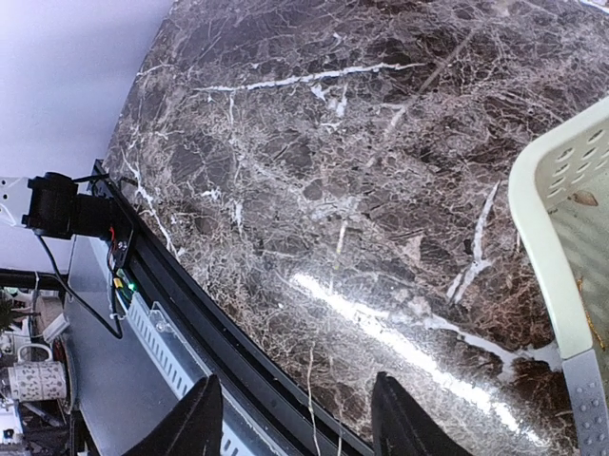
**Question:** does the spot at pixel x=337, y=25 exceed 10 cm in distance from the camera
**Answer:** yes

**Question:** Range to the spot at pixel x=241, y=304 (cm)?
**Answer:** 26 cm

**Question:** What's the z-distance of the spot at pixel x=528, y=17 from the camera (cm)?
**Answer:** 14 cm

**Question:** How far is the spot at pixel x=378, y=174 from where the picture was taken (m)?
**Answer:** 0.20 m

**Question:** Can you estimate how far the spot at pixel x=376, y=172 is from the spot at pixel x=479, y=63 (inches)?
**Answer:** 4 in

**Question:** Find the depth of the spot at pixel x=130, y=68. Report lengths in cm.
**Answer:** 55 cm

